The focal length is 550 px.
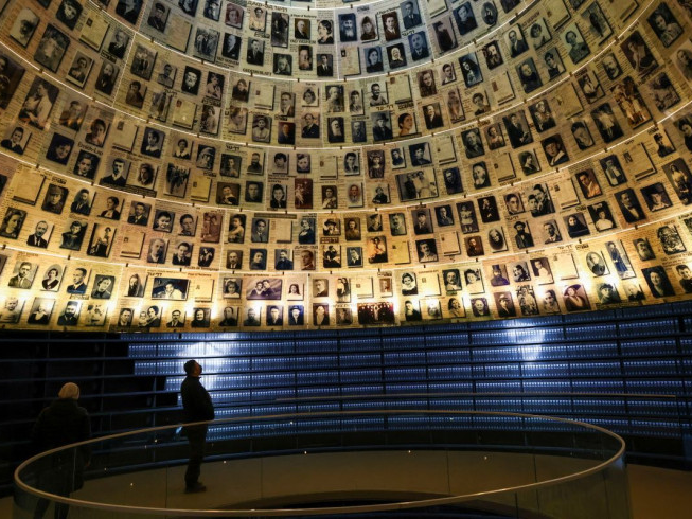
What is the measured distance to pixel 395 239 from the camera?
11.8 m

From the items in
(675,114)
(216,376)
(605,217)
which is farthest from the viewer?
(216,376)

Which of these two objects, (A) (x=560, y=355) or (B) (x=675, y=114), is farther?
(A) (x=560, y=355)

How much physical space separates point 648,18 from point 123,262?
9.70 meters

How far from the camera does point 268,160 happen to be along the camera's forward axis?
38.5 feet

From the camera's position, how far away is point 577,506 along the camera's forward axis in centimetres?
361

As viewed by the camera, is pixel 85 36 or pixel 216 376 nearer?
pixel 85 36

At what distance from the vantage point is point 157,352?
10631 millimetres

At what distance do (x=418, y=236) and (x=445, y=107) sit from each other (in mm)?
2709

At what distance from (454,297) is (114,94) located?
757 cm

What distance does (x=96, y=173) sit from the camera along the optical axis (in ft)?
32.6

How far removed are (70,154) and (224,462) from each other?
19.8 feet

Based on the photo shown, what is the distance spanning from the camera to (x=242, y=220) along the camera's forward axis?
11.7m

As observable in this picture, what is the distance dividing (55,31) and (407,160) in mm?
6716

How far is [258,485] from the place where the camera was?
6.98 m

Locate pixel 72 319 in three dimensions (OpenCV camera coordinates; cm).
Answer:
(-487, 107, 989)

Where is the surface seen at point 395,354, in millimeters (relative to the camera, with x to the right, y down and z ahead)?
(1067, 2026, 11690)

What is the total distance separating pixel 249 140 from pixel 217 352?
4.44 metres

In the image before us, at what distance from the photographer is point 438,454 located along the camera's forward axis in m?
7.29

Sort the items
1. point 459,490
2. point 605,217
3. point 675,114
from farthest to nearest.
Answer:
1. point 605,217
2. point 675,114
3. point 459,490

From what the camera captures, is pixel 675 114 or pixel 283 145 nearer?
pixel 675 114

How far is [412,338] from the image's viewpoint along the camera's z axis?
1164 centimetres

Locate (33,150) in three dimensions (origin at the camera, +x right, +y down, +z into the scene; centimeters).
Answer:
(-506, -176, 901)
